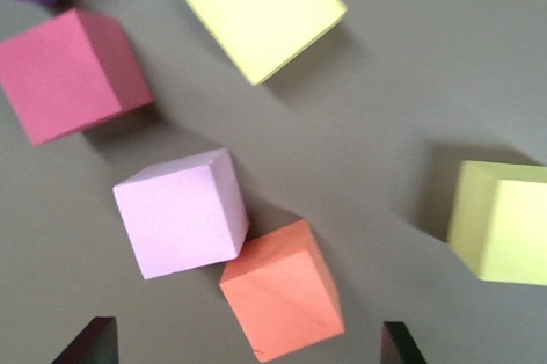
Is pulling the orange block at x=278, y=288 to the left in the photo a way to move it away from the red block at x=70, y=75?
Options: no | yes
no
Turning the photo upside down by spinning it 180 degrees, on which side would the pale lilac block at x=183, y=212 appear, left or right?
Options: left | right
right
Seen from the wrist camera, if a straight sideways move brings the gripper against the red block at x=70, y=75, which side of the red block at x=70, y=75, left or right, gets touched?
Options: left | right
right
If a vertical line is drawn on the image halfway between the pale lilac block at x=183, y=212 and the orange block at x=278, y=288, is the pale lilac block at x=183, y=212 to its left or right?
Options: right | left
left
